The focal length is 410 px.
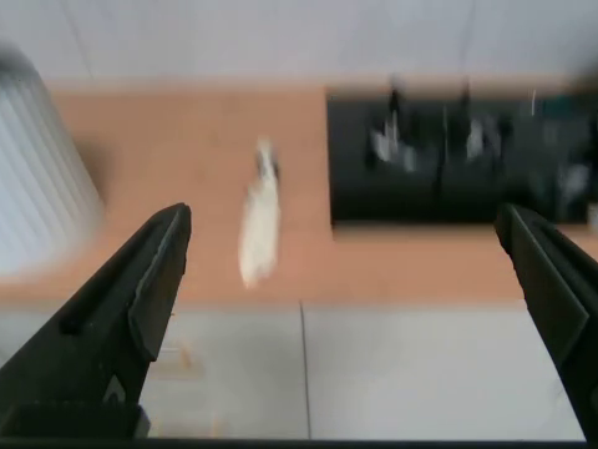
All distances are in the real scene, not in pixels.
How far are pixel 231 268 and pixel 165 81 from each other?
58.8cm

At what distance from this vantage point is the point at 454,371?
565 millimetres

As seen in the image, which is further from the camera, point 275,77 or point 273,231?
point 275,77

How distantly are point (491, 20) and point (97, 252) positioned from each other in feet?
2.636

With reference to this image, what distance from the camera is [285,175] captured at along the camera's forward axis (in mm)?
600

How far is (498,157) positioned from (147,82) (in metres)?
0.724

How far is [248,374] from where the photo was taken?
1.931ft

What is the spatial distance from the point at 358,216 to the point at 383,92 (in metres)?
0.387

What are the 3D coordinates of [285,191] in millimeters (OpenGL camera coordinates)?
(-17, 46, -570)

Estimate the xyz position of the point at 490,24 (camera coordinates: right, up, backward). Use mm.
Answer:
(378, 395, -777)

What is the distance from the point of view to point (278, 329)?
0.491 meters

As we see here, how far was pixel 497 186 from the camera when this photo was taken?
1.841 ft

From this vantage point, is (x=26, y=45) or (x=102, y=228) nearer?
(x=102, y=228)

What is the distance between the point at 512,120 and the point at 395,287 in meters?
0.447

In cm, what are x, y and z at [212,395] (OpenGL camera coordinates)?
(-13.5, -27.0, -64.4)

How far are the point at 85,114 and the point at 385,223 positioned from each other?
620 millimetres

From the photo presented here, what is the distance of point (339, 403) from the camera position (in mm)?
661

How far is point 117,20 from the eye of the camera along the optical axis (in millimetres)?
805

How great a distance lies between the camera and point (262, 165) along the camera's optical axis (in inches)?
23.41

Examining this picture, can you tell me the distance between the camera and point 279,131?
70.0 cm

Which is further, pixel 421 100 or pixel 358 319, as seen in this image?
pixel 421 100
